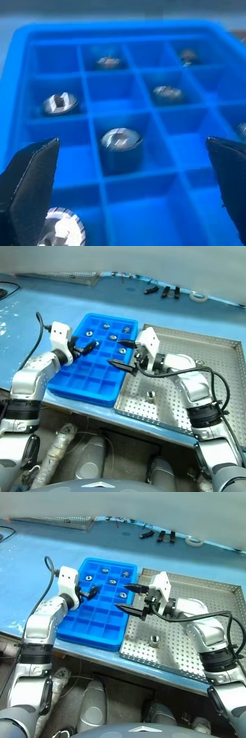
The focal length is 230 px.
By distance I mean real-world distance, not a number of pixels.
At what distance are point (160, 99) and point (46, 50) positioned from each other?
135 millimetres

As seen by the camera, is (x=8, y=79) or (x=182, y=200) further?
(x=8, y=79)

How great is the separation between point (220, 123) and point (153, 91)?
0.240 feet

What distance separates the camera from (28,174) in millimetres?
68

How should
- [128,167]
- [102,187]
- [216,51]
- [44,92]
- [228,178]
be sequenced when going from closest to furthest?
1. [228,178]
2. [102,187]
3. [128,167]
4. [44,92]
5. [216,51]

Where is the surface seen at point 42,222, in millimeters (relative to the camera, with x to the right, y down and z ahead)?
(-28, 35, 76)

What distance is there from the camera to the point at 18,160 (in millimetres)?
72

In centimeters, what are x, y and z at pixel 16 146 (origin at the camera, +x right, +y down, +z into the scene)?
(-7.2, 1.6, 14.8)

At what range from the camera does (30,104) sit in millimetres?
197

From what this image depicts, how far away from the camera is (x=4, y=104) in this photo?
162mm

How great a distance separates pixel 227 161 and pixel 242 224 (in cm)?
2.2

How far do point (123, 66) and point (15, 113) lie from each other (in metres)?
0.139

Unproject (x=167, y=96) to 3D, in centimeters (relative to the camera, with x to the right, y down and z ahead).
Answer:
(4.3, -2.5, 22.1)

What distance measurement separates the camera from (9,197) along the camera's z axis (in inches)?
2.30

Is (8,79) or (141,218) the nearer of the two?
(141,218)

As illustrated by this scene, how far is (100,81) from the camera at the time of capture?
0.223 m

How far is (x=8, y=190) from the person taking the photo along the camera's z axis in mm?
61

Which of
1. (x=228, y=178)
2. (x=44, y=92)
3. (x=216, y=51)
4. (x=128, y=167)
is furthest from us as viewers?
(x=216, y=51)

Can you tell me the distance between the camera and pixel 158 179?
0.152 m

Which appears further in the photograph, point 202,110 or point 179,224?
point 202,110

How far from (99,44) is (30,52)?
0.251 feet

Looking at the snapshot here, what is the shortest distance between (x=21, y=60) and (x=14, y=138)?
9.4 cm

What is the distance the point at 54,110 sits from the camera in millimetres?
198
